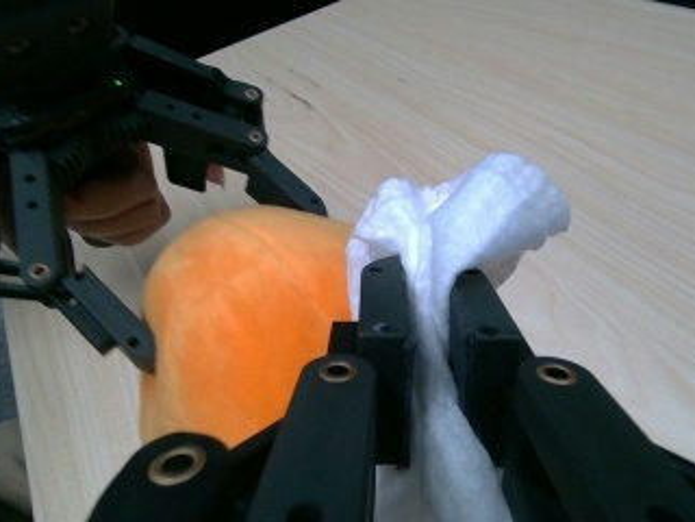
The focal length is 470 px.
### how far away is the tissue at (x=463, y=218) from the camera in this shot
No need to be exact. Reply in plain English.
Estimated at 10 cm.

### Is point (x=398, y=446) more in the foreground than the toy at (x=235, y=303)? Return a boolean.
True

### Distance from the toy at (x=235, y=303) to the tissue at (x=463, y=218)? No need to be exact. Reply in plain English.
6 cm

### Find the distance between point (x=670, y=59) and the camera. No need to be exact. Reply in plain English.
36 cm, roughly.

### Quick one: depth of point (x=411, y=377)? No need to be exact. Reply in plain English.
It's 8 cm away.

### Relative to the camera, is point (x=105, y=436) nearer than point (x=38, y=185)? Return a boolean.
False

